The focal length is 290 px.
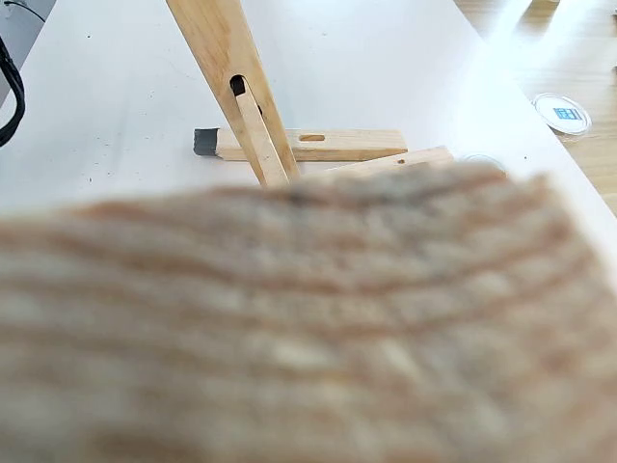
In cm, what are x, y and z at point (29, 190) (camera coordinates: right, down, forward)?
(-28.9, -5.1, 29.4)

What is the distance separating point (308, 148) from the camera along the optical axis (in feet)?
1.075

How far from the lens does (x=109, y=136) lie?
0.332 metres

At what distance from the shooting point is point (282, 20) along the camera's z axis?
1.505ft

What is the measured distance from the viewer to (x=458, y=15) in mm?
490

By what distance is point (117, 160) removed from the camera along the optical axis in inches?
12.45

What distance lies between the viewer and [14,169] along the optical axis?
1.003 feet

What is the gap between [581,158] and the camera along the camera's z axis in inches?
14.36

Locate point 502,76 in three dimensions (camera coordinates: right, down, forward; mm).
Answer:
(269, -235, 418)

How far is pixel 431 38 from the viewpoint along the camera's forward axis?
453 millimetres

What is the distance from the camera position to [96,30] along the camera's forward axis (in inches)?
16.89
